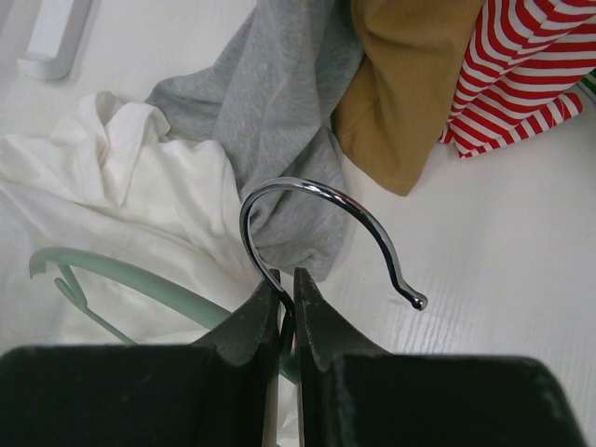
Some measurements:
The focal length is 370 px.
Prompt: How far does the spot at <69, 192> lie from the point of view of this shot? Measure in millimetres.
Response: 292

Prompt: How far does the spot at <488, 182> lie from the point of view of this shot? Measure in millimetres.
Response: 282

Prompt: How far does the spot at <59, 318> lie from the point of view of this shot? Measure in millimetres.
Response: 283

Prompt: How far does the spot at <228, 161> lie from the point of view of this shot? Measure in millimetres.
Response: 269

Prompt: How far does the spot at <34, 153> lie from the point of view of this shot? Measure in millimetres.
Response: 301

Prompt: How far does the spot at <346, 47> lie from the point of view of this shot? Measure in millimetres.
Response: 253

